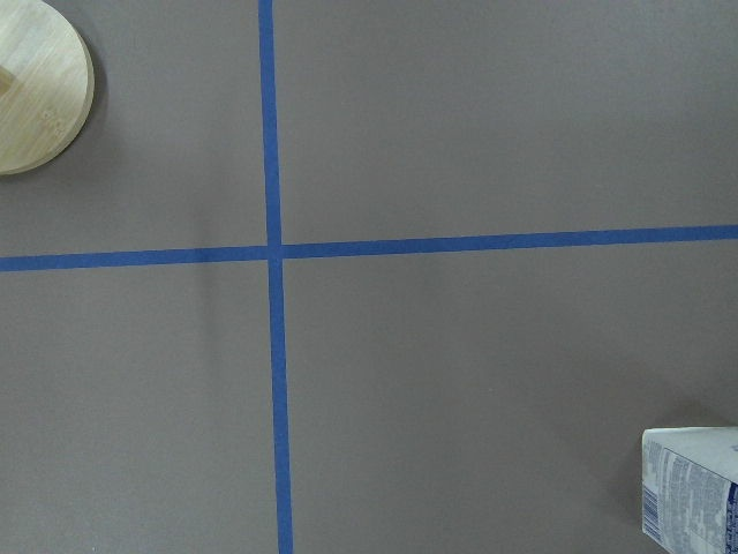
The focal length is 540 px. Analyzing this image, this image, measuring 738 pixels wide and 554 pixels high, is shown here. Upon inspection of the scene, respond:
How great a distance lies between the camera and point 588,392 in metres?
0.372

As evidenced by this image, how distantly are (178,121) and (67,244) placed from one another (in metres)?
0.114

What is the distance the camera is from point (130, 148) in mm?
372

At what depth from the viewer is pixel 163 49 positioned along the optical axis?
374 millimetres

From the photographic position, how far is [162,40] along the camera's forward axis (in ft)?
1.229

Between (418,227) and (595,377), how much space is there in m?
0.161

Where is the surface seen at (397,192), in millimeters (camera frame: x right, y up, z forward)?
(19, 61, 374)

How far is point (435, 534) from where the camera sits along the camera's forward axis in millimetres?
368

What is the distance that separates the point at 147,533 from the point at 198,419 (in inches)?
3.34

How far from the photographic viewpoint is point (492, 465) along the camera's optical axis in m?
0.369

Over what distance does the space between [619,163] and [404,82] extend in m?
0.162

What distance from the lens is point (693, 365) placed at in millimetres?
373

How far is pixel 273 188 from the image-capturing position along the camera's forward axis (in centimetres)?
37.3

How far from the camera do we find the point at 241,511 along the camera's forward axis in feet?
1.200

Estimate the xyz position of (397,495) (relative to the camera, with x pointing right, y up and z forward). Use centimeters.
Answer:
(1.9, -14.8, 36.8)

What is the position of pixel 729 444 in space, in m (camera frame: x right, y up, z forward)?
(0.214, -0.098, 0.318)

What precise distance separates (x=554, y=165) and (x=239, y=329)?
0.247 meters

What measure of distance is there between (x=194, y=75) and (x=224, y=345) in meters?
0.189
